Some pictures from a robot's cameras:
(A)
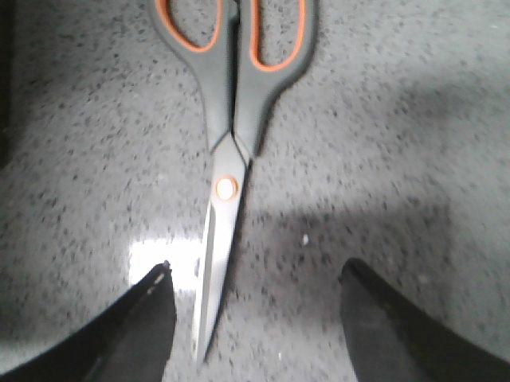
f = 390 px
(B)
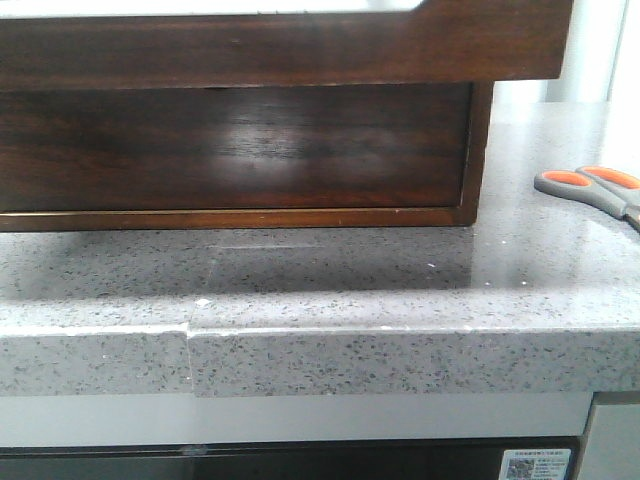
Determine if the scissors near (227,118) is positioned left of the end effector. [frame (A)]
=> Yes.
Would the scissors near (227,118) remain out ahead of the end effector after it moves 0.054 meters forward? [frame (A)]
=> Yes.
